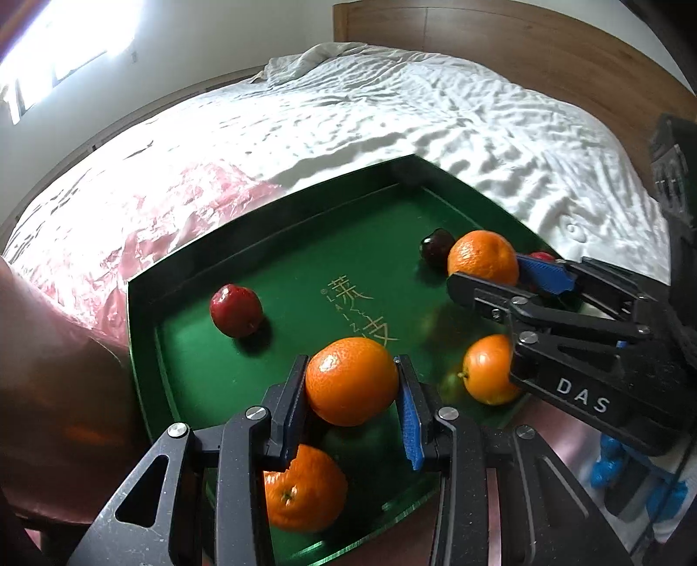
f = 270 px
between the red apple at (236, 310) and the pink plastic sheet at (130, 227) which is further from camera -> The pink plastic sheet is deeper.
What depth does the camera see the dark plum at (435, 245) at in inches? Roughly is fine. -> It's roughly 7 inches from the lens.
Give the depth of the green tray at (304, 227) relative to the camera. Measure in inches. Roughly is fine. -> Looks like 9 inches.
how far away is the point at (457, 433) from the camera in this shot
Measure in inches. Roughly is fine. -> Roughly 3 inches from the viewpoint.
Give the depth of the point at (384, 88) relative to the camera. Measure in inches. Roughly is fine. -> Its depth is about 22 inches.
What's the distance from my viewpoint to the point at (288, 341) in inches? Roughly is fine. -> Close to 6 inches.
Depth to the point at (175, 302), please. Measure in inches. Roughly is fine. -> It's 7 inches away.
